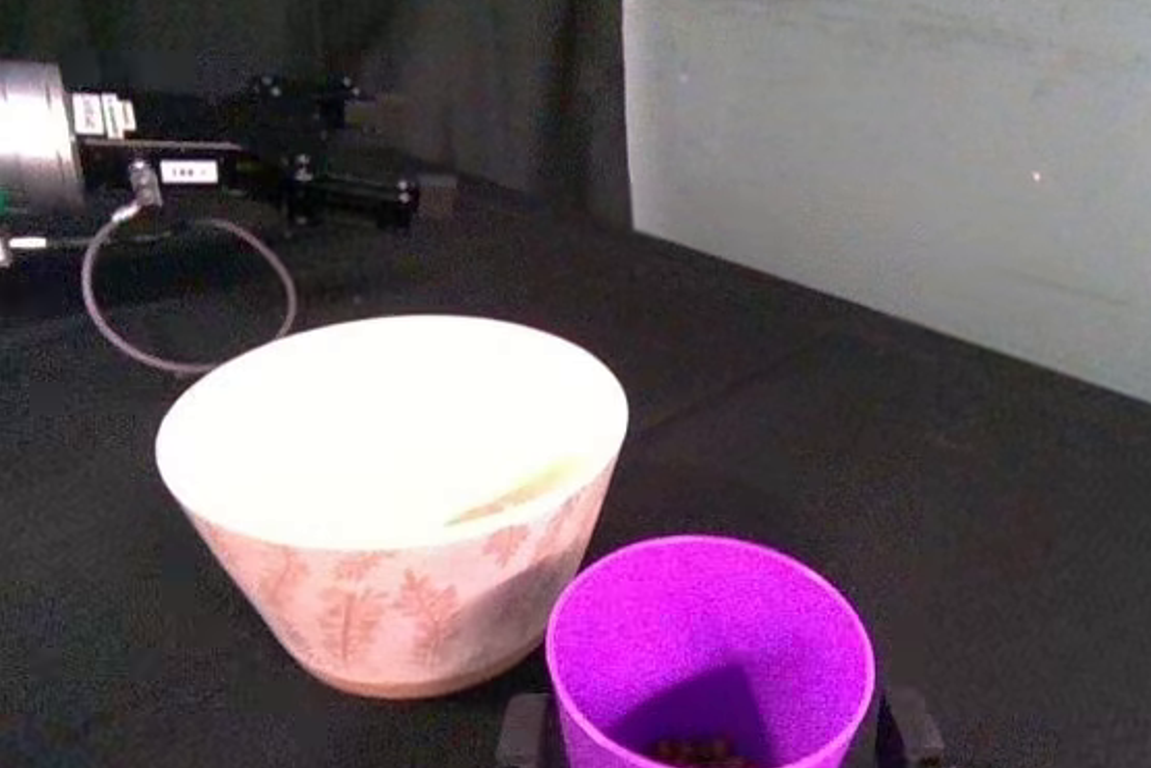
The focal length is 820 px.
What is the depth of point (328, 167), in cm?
36.3
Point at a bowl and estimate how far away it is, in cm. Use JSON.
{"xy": [392, 605], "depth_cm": 20.1}
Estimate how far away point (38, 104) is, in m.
0.315
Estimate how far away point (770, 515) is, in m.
0.337
